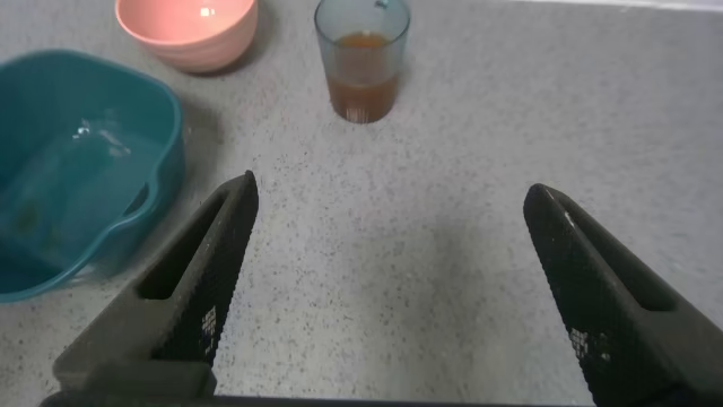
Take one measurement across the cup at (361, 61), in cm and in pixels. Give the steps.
Real span ≈ 7.3 cm
Endpoints: (322, 61), (402, 61)
Span in the image = 402 - 322 = 80 px
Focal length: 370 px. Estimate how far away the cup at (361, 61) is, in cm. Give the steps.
Depth = focal length × real span / span in the image = 370 × 7.3 / 80 = 33.8 cm
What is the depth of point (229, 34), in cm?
37.1
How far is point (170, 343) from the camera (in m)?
0.069
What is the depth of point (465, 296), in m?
0.317
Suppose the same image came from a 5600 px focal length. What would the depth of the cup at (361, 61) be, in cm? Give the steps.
Depth = focal length × real span / span in the image = 5600 × 7.3 / 80 = 511.0 cm
